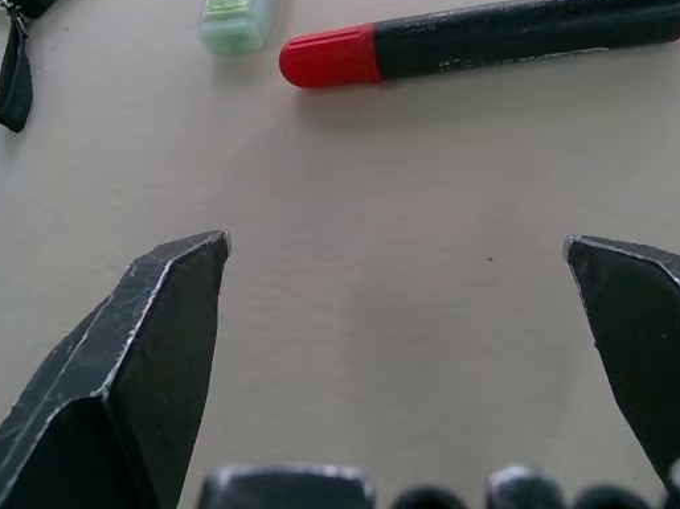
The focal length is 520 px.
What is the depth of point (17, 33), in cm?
21.1
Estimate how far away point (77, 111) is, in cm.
19.0
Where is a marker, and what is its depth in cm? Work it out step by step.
Location: (648, 9)
Opposite edges: (488, 6), (496, 63)
Size in pixels = sqrt((496 - 488)^2 + (63 - 6)^2) = 58 px
Physical size ≈ 1.7 cm
Distance = focal length * physical size / size in pixels = 520 * 1.7 / 58 = 15.2 cm
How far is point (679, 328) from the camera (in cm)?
7.0
